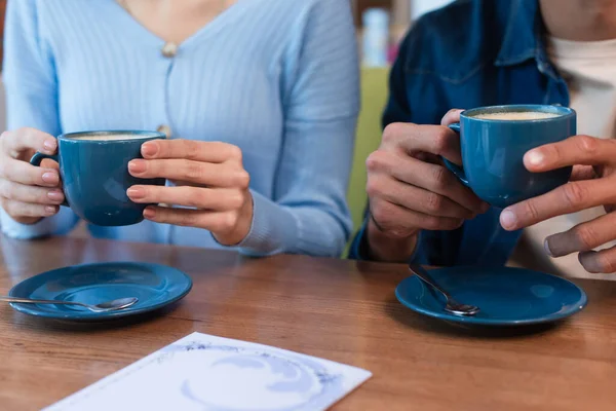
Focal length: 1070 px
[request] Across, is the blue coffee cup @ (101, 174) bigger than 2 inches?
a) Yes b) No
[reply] a
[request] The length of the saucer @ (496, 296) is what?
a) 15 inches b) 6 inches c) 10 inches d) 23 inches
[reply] b
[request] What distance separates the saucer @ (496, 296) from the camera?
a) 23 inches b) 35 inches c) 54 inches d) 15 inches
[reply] b
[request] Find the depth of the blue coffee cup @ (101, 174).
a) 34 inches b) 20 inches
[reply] a
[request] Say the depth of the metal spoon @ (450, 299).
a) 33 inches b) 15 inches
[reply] a
